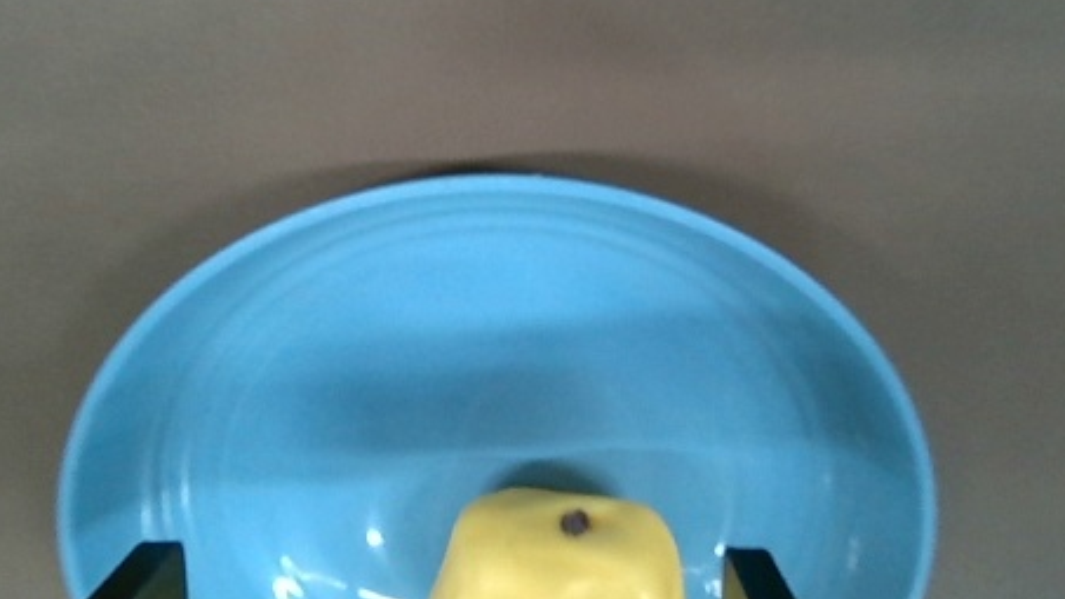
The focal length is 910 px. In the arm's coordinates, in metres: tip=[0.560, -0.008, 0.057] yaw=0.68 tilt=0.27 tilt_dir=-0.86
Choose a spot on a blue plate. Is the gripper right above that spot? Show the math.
Blue plate: pixel (410, 348)
Spot straight below the gripper: (471, 411)
Error right in the image ≈ -0.013 m
Error up in the image ≈ 0.017 m
Image right, in the arm's axes = (cos(yaw), sin(yaw)) = (cos(0.68), sin(0.68)) = (0.778, 0.629)
Image up, in the arm's axes = (-sin(yaw), cos(yaw)) = (-0.629, 0.778)
Move = error right × image right + error up × image up = -0.013 × (0.778, 0.629) + 0.017 × (-0.629, 0.778) = (-0.021, 0.005) m
Target = tip + move = (0.560, -0.008) + (-0.021, 0.005) = (0.539, -0.003) m
Distance to move = √((-0.021)² + 0.005²) = 0.022 m
Lined up (within 0.02 m)? 0.022 ≥ 0.02, so no
